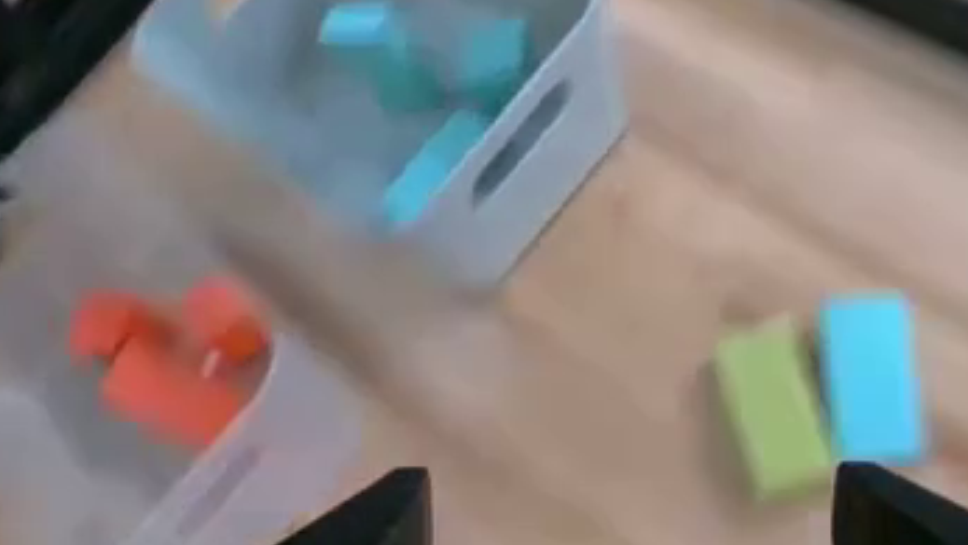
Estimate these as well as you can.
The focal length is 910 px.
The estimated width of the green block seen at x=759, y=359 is 3.2 centimetres.
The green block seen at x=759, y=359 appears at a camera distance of 33.7 centimetres.
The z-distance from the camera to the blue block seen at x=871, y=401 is 31.9 centimetres.
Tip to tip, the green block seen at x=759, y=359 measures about 6.2 centimetres.
